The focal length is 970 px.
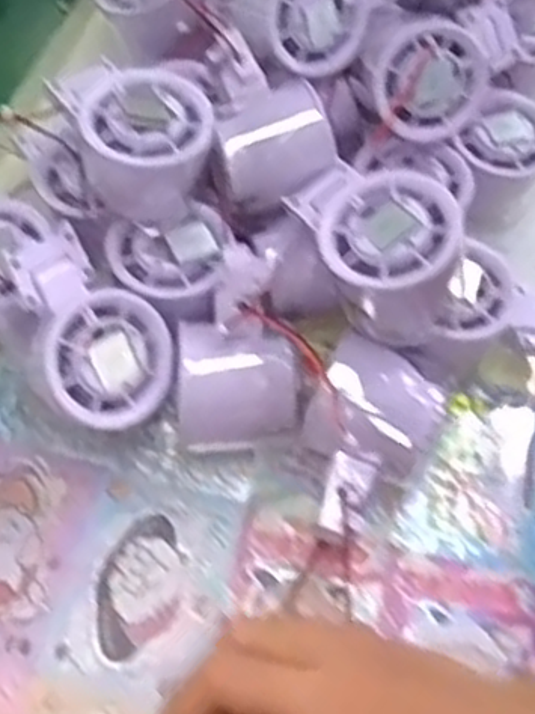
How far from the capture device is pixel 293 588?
0.44 metres

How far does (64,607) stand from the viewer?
0.43m

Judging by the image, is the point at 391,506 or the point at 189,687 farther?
the point at 391,506

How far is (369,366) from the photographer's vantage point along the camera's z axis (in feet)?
1.45

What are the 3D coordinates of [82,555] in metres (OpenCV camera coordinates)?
(-0.081, 0.085, 0.438)

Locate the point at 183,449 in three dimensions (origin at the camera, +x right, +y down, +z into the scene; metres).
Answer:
(-0.040, 0.043, 0.466)

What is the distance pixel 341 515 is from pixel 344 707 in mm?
78

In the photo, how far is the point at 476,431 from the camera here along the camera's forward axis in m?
0.48

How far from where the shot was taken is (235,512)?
1.482 feet

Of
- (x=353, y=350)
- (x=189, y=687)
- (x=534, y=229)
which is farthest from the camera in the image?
(x=534, y=229)

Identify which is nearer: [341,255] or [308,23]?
[341,255]

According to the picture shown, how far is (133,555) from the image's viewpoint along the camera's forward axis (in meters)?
0.44

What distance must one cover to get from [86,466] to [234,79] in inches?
7.80

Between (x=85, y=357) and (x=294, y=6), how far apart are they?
0.20m

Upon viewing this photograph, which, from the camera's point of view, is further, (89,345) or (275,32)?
(275,32)

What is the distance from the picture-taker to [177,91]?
1.411 feet

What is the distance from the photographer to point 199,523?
44.8 centimetres

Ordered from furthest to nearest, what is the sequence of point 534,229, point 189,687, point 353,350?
point 534,229 → point 353,350 → point 189,687

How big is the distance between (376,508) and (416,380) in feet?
0.20

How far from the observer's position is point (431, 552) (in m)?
0.45

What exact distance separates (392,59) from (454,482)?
204 millimetres

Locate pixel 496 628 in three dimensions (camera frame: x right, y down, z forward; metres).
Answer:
(0.098, 0.115, 0.437)

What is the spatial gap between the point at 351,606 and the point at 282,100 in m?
0.23
